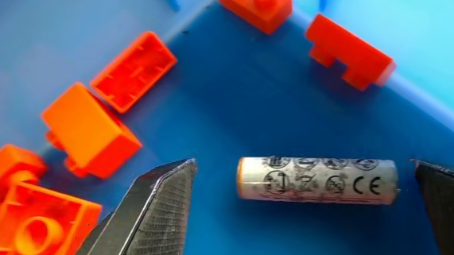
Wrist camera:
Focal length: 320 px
length (the small silvery-grey metal battery) (meters):
0.053
the small silvery-grey metal battery observed depth (meters):
0.105
required jaw opening for the small silvery-grey metal battery (meters):
0.015
